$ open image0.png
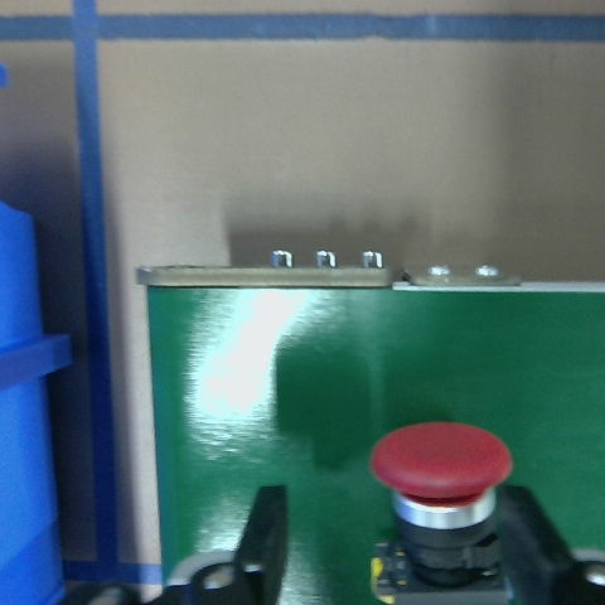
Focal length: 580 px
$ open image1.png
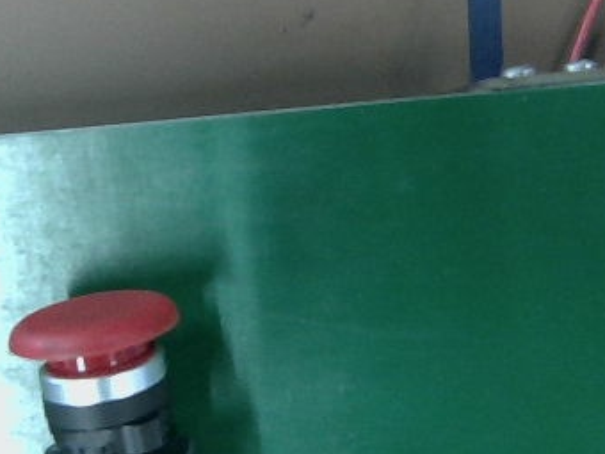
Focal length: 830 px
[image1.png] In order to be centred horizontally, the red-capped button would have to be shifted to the right.
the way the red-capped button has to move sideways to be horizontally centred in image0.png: left.
